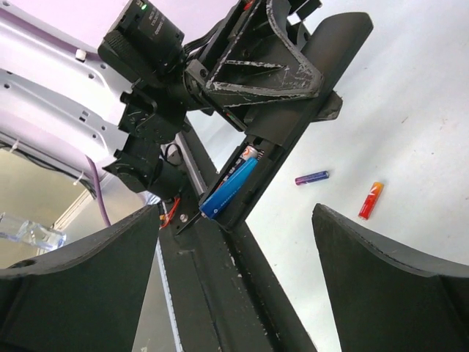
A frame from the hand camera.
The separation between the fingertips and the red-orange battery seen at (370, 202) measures 21.4 centimetres.
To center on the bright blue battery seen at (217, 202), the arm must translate left.
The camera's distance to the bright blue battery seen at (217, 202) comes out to 16.0 centimetres.
